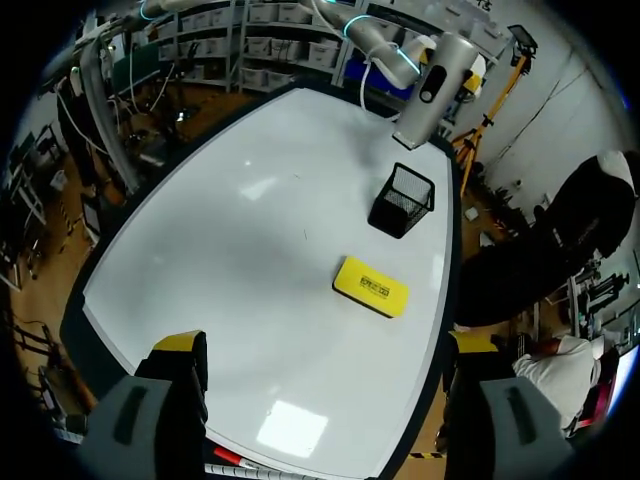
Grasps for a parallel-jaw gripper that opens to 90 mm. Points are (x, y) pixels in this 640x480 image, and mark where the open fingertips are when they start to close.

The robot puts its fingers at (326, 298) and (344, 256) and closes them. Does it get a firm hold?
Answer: No

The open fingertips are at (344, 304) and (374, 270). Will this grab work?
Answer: Yes

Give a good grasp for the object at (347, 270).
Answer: [[348, 310], [387, 273]]

